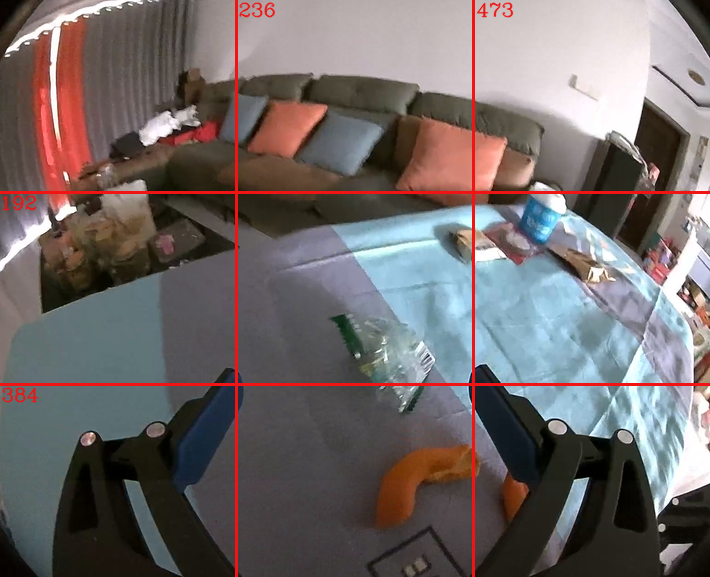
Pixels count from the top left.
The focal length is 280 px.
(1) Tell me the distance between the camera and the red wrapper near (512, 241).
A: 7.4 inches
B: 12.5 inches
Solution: B
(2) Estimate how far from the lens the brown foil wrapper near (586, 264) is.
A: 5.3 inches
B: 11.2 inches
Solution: B
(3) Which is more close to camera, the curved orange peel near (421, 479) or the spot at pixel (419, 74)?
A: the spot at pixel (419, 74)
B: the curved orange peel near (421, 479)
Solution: B
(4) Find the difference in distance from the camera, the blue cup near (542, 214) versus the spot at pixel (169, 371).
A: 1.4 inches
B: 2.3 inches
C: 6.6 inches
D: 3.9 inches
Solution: C
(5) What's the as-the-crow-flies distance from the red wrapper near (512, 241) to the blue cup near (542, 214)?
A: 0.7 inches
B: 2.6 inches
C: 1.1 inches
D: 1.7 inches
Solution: B
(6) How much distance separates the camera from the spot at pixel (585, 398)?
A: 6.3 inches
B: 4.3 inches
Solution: A
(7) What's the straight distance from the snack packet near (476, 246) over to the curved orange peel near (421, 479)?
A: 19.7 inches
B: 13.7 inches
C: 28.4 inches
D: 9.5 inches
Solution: D
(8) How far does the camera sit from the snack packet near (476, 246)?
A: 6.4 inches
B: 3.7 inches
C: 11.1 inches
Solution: C
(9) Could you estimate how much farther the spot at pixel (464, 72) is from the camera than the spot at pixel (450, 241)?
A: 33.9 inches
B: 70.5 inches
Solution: A
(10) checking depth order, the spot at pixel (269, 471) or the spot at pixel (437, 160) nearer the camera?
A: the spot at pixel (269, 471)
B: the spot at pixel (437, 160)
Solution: A
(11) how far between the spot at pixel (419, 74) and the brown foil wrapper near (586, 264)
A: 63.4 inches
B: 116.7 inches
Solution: A
